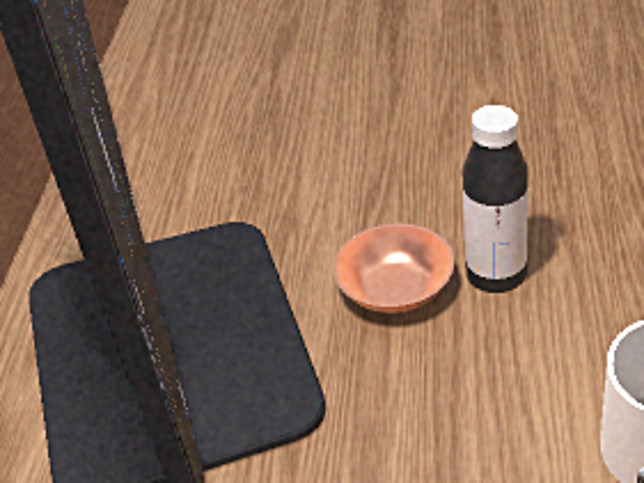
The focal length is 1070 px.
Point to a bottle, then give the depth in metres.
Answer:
[496,202], 0.718 metres

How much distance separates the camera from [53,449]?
0.711 meters

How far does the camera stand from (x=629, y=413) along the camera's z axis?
597mm

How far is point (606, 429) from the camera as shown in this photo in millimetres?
637

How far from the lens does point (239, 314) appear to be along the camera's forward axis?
2.555ft

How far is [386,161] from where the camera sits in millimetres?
907

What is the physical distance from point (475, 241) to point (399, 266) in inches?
2.94

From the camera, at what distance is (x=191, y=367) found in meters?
0.748

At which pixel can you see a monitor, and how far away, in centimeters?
[198, 271], 81.8 centimeters

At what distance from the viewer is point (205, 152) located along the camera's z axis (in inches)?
37.12

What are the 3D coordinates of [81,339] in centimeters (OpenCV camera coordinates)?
(-16.0, 6.7, 78.0)

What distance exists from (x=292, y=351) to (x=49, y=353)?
0.163 meters

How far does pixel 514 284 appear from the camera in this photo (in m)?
0.775

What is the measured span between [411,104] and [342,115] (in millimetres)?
62

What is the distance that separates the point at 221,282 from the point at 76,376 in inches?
4.63

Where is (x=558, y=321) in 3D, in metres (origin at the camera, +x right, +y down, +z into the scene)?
(0.167, 0.057, 0.748)
